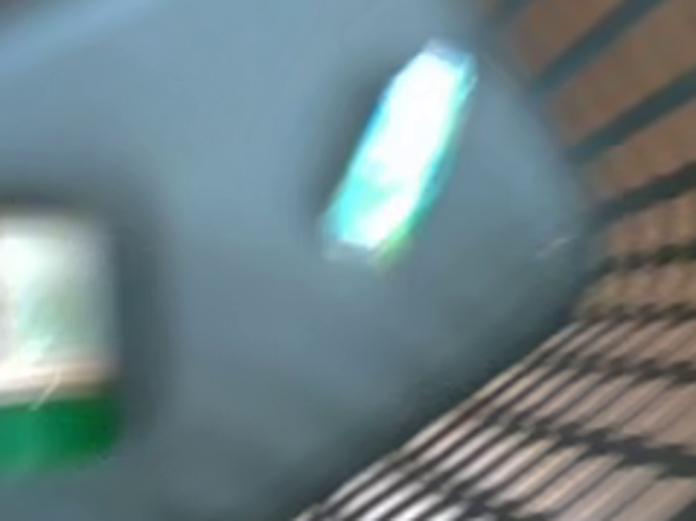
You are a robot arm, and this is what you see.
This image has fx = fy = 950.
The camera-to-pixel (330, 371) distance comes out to 40.9 centimeters.
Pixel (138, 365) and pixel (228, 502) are 6.6 centimeters apart.
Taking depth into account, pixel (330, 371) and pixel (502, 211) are 10.6 centimeters apart.
